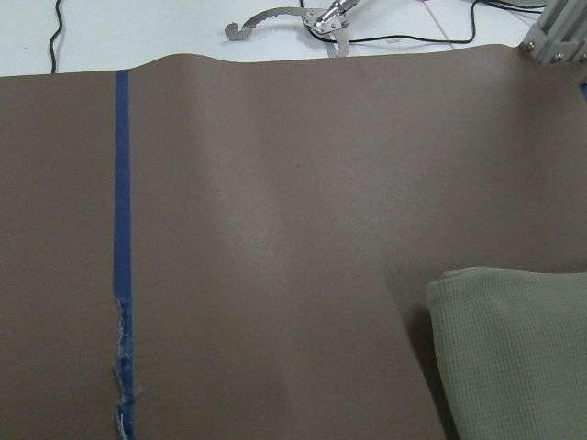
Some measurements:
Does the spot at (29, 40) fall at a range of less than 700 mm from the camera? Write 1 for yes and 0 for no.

1

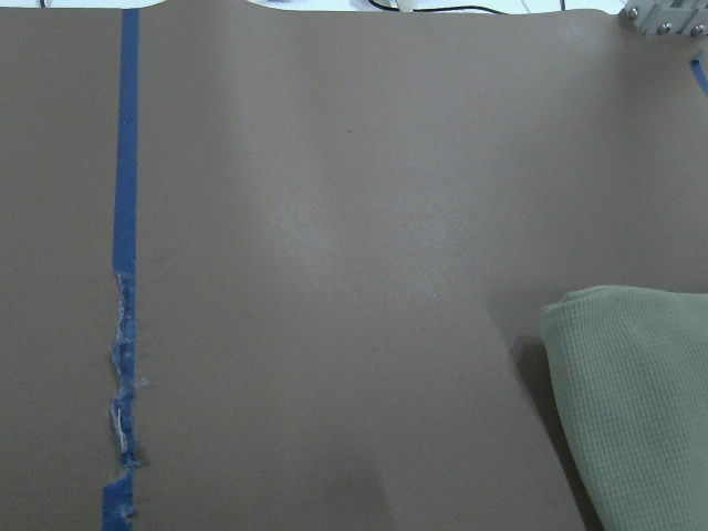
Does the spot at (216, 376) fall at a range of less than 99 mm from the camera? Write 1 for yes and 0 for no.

0

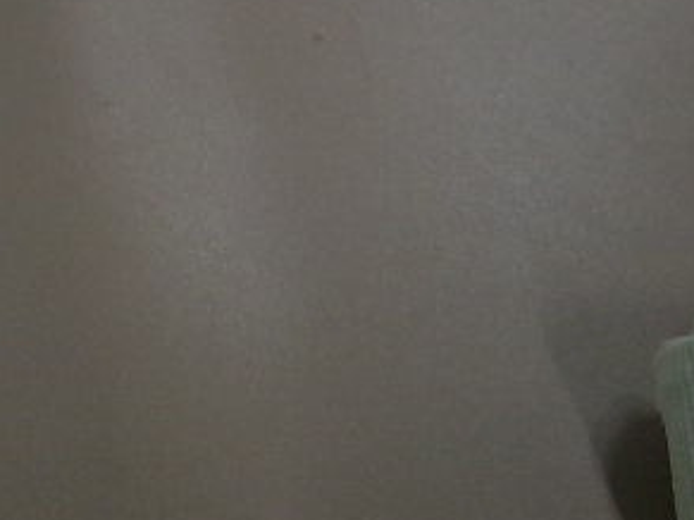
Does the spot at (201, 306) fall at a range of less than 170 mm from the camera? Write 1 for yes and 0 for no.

0

